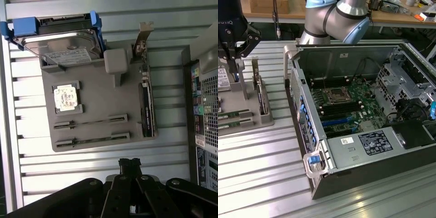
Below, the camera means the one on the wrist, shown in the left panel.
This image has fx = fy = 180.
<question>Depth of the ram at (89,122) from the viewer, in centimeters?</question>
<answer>36.1 centimeters</answer>
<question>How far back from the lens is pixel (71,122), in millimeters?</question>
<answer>356 millimeters</answer>
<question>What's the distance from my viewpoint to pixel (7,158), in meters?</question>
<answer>0.383 meters</answer>
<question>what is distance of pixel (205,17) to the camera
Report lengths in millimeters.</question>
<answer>358 millimeters</answer>
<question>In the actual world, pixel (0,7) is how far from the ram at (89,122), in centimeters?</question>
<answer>29.9 centimeters</answer>
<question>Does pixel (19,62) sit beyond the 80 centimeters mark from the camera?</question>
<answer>no</answer>
